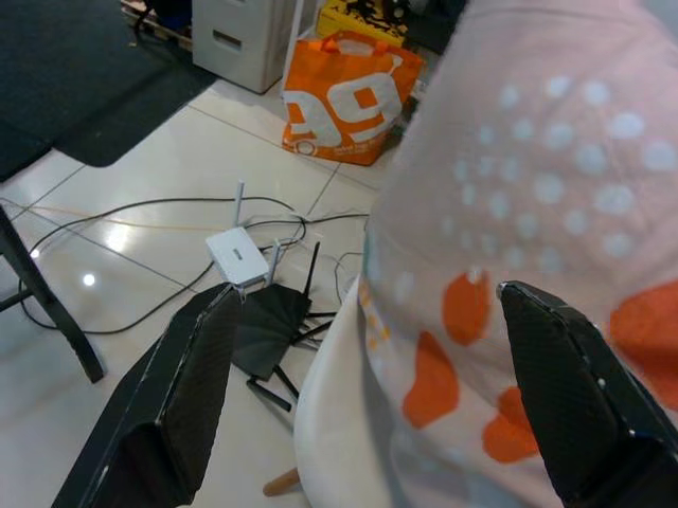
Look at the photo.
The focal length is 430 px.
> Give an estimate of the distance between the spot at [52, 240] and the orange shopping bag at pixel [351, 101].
0.799 m
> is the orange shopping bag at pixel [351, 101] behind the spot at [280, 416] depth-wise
yes
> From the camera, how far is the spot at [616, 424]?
0.067 m
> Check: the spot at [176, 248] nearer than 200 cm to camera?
yes
